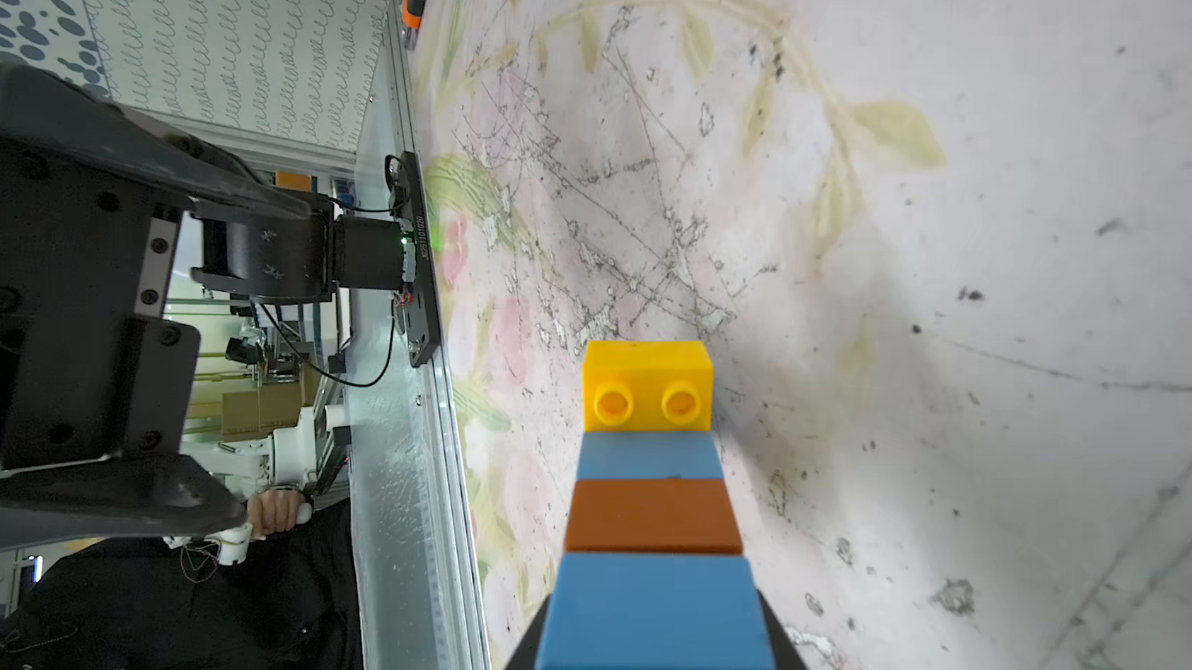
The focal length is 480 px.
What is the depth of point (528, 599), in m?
0.30
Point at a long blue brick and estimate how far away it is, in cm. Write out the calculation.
Location: (616, 453)
Edges: (580, 456), (717, 454)
Size in the image = √((717 - 580)² + (456 - 454)²) = 137 px
Real size ≈ 3.1 cm
Distance = focal length · real size / size in the image = 480 · 3.1 / 137 = 10.9 cm
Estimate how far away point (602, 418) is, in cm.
11.5
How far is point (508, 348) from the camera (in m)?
0.31
